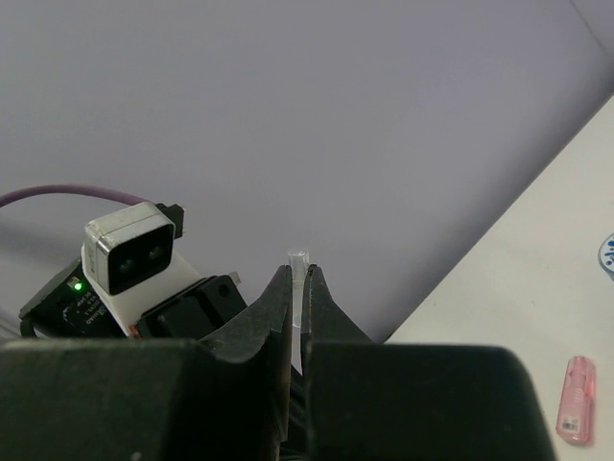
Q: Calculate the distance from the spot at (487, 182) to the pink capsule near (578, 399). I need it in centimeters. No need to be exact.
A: 40 centimetres
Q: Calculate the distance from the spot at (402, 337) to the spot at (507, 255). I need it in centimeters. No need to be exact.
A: 21 centimetres
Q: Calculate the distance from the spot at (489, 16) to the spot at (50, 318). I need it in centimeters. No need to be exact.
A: 72 centimetres
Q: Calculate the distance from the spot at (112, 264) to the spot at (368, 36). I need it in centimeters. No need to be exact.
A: 54 centimetres
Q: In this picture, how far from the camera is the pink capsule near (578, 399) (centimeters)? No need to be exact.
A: 36 centimetres
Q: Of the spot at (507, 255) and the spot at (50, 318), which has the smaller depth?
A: the spot at (50, 318)
